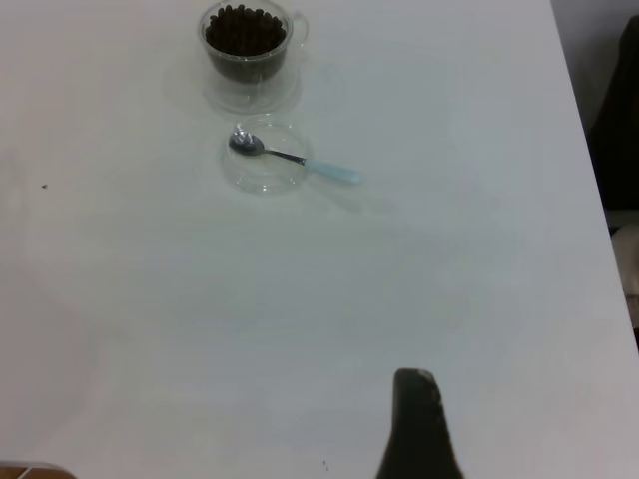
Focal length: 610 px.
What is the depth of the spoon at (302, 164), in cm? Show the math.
Real size: about 12.6 cm
Opposite edges: (230, 135), (352, 184)
Size in pixels = sqrt((352 - 230)^2 + (184 - 135)^2) = 131 px
Depth = focal length * real size / size in pixels = 610 * 12.6 / 131 = 58.7 cm
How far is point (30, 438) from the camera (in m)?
0.44
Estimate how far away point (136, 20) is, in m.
0.67
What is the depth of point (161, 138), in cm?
58.5
